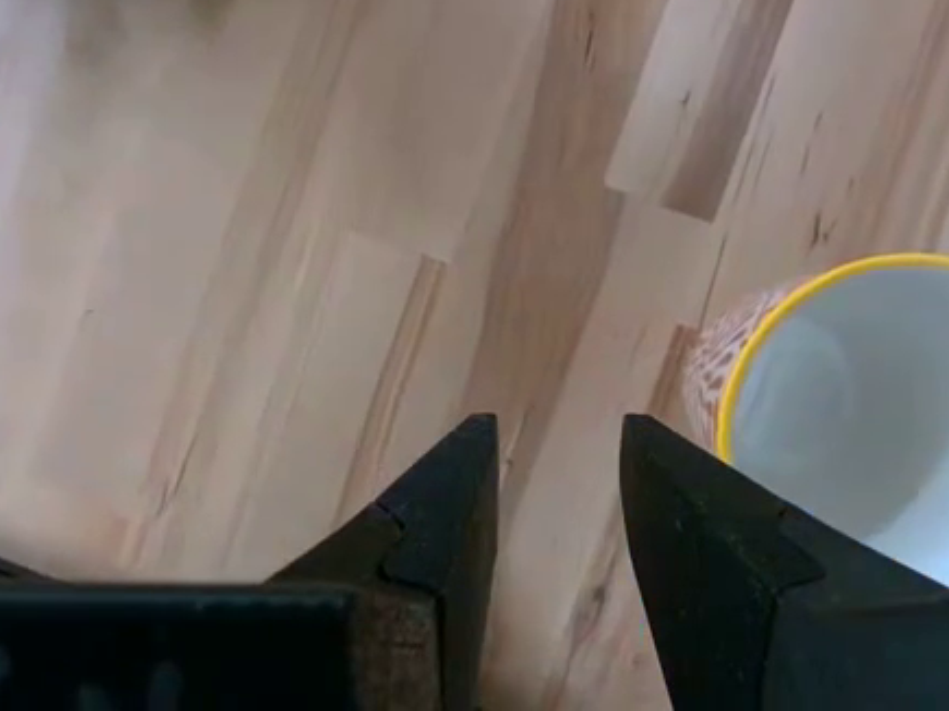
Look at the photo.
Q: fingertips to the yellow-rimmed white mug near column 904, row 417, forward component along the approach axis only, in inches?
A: 5.4 inches
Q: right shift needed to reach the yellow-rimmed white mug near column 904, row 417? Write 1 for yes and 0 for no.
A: 1
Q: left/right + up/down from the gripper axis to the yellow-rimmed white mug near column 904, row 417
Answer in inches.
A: 5.4 inches right, 2.6 inches down
